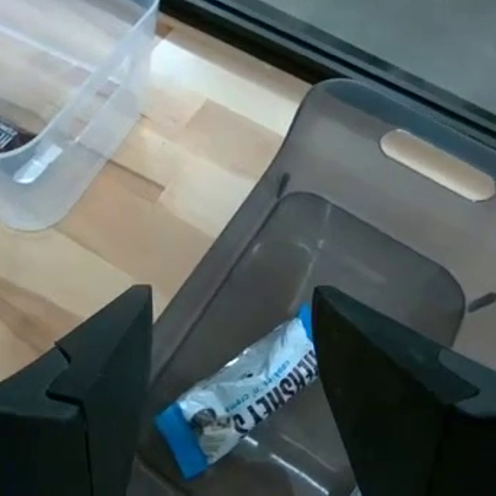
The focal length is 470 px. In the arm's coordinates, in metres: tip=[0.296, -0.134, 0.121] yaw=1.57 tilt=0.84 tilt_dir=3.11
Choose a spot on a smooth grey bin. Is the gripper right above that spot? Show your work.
Smooth grey bin: at (434, 250)
Going straight down, the gripper lands at: (214, 392)
Error right in the image: about 0.123 m
Error up in the image: about 0.079 m
Image right, in the arm's axes = (cos(yaw), sin(yaw)) = (cos(1.57), sin(1.57)) = (0.001, 1.000)
Image up, in the arm's axes = (-sin(yaw), cos(yaw)) = (-1.000, 0.001)
Move = error right * image right + error up * image up = 0.123 * (0.001, 1.000) + 0.079 * (-1.000, 0.001) = (-0.079, 0.123) m
Target = tip + move = (0.296, -0.134) + (-0.079, 0.123) = (0.217, -0.011) m
Distance to move = sqrt((-0.079)^2 + 0.123^2) = 0.146 m
Lined up (within 0.02 m)? 0.146 >= 0.02, so no
